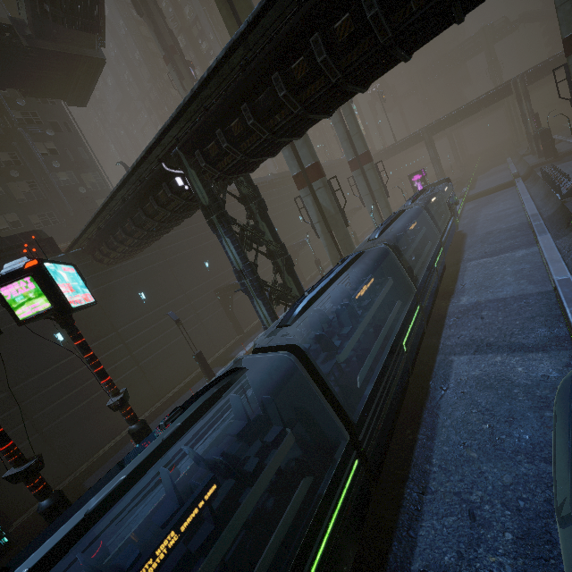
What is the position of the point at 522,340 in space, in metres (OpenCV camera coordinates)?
(9.93, 2.27, 12.01)

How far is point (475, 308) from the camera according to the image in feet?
51.5

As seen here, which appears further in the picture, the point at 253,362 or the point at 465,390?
the point at 465,390

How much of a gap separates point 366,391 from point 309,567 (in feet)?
13.8

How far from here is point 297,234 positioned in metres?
37.8

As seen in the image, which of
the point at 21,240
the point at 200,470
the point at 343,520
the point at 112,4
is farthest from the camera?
the point at 112,4

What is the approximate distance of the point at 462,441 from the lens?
9.16m

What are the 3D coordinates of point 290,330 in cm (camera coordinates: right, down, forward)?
(31, 345, 2231)

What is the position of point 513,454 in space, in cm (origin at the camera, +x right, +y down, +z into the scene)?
(647, 480, 814)

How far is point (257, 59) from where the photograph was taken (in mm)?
7699

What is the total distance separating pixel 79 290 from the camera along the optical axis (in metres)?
8.72

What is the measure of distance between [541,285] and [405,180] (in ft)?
239

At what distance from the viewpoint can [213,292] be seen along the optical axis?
2623 centimetres

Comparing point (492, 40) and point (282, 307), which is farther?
point (492, 40)

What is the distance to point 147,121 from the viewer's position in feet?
221

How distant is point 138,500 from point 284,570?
9.88 meters

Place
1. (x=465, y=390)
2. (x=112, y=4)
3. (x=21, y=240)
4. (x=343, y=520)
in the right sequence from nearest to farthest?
1. (x=343, y=520)
2. (x=465, y=390)
3. (x=21, y=240)
4. (x=112, y=4)

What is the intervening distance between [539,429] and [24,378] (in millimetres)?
23437

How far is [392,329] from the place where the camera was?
11812mm

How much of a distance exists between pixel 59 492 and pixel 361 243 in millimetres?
40916

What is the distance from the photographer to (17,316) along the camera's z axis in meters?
6.85

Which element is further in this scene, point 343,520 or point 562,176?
point 562,176

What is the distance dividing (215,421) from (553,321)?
1624 cm
